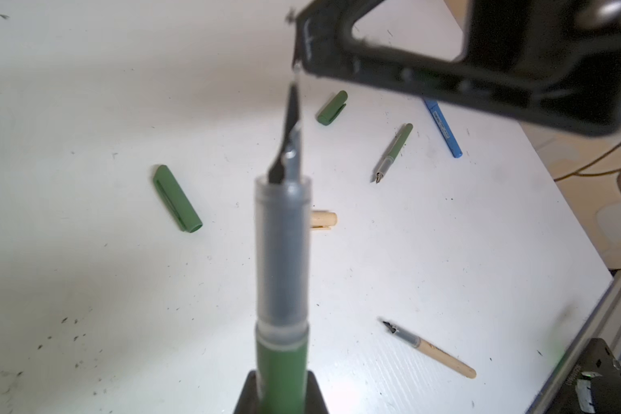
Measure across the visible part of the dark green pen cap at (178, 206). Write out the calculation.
Physical size ~ 5.9 cm
Edges: (156, 169), (194, 231)
Apparent size = sqrt((194 - 156)**2 + (231 - 169)**2) = 73 px
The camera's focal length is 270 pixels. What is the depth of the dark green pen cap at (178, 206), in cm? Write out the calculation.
Distance from the camera = focal length * physical size / apparent size = 270 * 5.9 / 73 = 21.8 cm
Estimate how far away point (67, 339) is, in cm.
18.0
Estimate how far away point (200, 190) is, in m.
0.24
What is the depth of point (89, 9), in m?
0.26
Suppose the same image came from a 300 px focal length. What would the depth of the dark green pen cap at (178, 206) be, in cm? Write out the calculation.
Distance from the camera = focal length * physical size / apparent size = 300 * 5.9 / 73 = 24.2 cm
